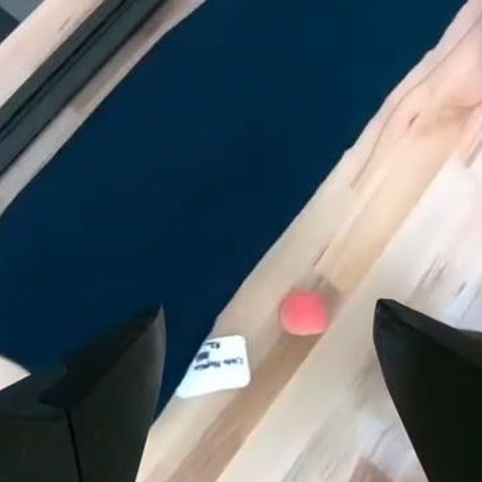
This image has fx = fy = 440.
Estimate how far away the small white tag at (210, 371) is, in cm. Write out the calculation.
Physical size ≈ 3.4 cm
Opposite edges: (204, 341), (215, 391)
Size in the image = √((215 − 204)² + (391 − 341)²) = 51 px
Distance = focal length × physical size / size in the image = 440 × 3.4 / 51 = 29.3 cm
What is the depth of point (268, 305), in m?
0.299
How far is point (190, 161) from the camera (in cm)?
27.3
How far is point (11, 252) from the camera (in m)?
0.242
